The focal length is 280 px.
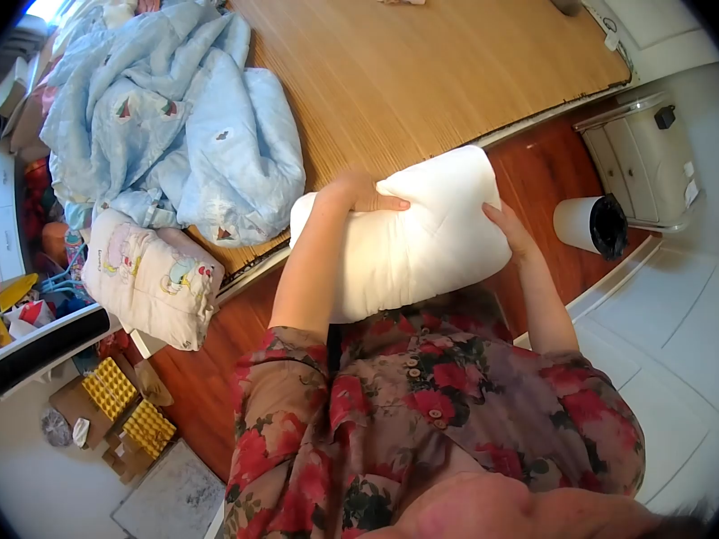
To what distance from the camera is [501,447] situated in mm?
175

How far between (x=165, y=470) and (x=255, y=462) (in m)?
1.795

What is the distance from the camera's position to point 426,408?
0.784 feet

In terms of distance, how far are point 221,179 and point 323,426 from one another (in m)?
0.441

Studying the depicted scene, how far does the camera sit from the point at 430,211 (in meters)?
0.384

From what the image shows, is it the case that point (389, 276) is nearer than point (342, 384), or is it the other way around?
point (342, 384)

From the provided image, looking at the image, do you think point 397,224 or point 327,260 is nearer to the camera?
point 327,260

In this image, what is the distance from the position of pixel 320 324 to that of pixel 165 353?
54.50 inches

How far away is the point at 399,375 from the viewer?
0.965 feet

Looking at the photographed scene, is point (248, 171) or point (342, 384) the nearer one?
point (342, 384)

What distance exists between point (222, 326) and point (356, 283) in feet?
3.305

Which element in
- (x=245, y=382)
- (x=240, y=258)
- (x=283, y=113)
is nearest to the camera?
(x=245, y=382)

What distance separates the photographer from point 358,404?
0.835 ft

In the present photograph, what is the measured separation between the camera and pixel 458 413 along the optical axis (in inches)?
8.71

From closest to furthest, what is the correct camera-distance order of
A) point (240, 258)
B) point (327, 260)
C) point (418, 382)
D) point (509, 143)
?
point (418, 382) → point (327, 260) → point (240, 258) → point (509, 143)

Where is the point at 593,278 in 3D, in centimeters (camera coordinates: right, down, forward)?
(116.3, 3.2, 101.3)

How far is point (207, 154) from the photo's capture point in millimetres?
440

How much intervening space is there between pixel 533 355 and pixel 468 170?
0.260 m

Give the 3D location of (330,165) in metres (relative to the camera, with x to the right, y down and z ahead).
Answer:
(-0.064, -0.231, 0.583)

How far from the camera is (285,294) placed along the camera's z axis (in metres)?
0.320

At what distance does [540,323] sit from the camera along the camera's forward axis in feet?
1.216

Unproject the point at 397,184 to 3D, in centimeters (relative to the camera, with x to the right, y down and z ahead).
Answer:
(5.9, -13.3, 41.9)

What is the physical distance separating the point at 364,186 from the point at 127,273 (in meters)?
0.542
